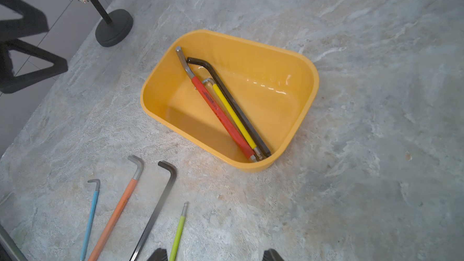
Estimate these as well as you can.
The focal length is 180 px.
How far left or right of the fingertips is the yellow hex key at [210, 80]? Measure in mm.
Left: 13 mm
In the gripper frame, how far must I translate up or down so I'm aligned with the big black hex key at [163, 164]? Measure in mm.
Down: 66 mm
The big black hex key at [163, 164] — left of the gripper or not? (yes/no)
Yes
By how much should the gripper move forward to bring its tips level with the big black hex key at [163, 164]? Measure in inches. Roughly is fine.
8 in
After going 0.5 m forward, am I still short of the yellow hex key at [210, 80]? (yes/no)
No
